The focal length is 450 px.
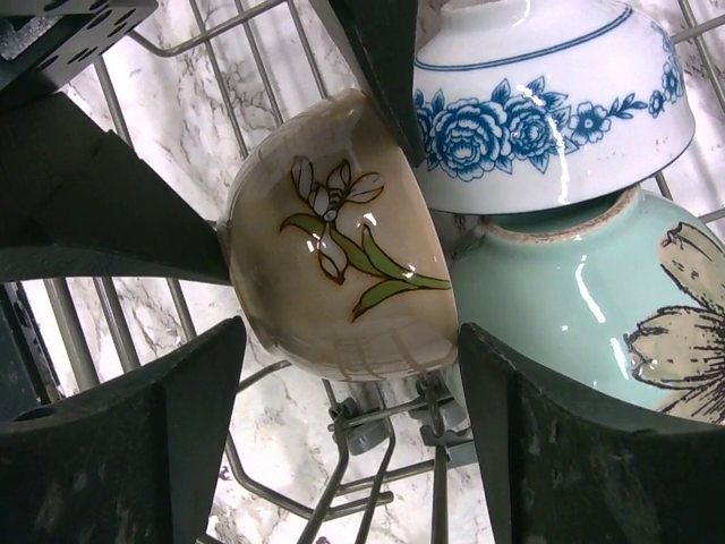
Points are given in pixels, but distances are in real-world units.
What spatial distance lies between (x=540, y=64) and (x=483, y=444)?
0.112 metres

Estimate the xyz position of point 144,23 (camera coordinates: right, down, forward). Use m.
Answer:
(-0.152, -0.173, 0.301)

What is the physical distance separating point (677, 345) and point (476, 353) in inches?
2.37

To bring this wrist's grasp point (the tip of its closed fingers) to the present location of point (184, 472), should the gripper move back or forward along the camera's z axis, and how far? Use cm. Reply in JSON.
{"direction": "back", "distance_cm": 4.7}

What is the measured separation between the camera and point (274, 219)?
0.456 ft

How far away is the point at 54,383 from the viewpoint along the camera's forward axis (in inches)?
12.51

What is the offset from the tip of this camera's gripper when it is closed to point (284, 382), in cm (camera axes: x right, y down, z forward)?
(-4.7, 5.0, 14.1)

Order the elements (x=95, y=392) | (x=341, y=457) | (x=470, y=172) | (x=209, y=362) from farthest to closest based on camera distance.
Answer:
(x=341, y=457), (x=470, y=172), (x=209, y=362), (x=95, y=392)

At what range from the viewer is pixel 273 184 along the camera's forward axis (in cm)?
14.1

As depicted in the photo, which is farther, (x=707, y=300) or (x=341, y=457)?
(x=341, y=457)

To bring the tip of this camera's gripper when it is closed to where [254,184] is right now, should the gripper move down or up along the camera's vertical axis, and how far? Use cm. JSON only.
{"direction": "up", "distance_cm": 5.0}

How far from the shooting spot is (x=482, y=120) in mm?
140

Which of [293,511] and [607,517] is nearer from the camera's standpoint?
[607,517]

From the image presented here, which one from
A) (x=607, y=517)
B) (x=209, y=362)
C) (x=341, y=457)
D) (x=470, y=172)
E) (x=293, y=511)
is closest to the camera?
(x=607, y=517)

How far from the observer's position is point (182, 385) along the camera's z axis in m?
0.101

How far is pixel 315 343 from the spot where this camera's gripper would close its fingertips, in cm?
1.2

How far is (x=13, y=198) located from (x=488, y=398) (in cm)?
11.4

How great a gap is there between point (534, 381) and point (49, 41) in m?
0.120

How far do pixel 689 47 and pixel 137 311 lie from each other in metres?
0.377

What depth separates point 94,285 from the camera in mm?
309

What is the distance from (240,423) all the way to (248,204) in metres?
0.198

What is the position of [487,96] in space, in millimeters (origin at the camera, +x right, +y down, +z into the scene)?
(38, -56, 138)

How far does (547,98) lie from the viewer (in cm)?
13.2

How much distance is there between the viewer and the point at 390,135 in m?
0.132

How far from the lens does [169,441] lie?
0.094 m

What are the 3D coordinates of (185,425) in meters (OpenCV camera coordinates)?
(-0.042, 0.035, 0.102)
